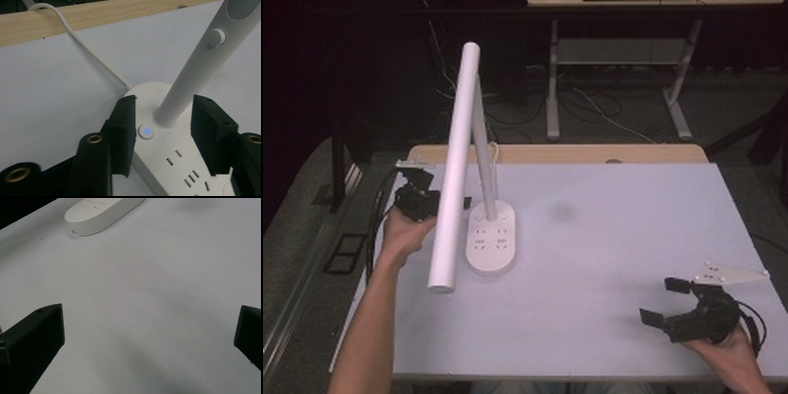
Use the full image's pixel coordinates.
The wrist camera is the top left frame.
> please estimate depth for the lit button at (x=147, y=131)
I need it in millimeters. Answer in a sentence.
The z-distance from the camera to the lit button at (x=147, y=131) is 174 mm.
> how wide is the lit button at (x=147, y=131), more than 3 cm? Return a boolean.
False
